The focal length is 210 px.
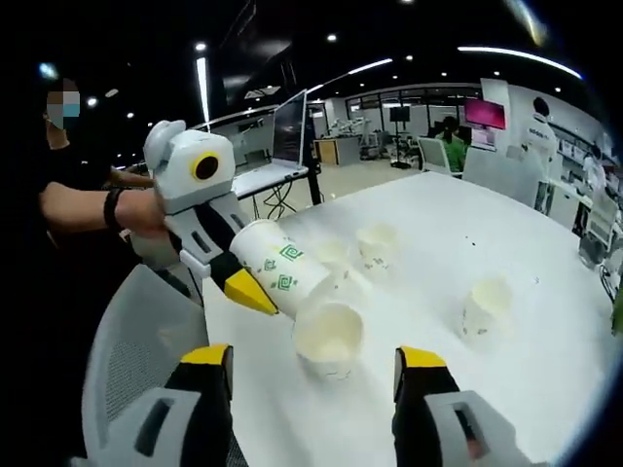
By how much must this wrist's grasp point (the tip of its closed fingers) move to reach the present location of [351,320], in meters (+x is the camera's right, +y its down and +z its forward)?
(0.030, 0.019, 0.073)

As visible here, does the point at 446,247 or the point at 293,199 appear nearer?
the point at 446,247

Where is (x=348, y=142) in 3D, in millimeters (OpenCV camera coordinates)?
(869, -2527, 4310)

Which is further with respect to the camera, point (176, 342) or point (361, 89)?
point (361, 89)

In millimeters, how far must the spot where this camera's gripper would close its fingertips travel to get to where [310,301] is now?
35

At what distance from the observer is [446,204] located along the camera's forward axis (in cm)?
59.5

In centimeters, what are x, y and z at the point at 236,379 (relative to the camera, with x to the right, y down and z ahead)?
(-10.9, 18.8, 23.5)

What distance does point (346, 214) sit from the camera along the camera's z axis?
626 mm

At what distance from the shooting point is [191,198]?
6.35 inches

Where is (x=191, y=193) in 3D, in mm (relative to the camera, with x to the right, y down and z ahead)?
(-107, -50, 154)

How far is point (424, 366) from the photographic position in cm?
7.6

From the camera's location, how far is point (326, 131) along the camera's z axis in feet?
16.612

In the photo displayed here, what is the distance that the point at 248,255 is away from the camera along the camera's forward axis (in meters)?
0.168

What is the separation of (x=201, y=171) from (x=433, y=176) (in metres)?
1.106

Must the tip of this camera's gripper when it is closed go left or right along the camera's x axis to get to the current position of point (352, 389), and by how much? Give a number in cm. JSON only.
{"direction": "right", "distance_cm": 3.9}

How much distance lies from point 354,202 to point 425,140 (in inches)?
55.23

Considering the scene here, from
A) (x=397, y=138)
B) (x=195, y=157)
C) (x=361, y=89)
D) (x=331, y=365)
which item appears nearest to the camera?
(x=195, y=157)

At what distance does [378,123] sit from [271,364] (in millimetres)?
5991

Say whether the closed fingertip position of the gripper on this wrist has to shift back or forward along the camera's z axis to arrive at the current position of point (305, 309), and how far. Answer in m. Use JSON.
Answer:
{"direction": "forward", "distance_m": 0.032}

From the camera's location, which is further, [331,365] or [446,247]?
[446,247]

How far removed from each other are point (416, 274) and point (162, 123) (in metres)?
0.445

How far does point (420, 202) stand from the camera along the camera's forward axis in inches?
24.87

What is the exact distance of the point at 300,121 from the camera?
0.505 m

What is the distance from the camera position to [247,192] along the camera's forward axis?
526 mm

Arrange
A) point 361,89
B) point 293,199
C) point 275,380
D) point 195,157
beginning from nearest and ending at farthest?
point 195,157
point 275,380
point 293,199
point 361,89

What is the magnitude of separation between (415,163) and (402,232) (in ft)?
13.289

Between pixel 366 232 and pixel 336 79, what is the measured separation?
5220 millimetres
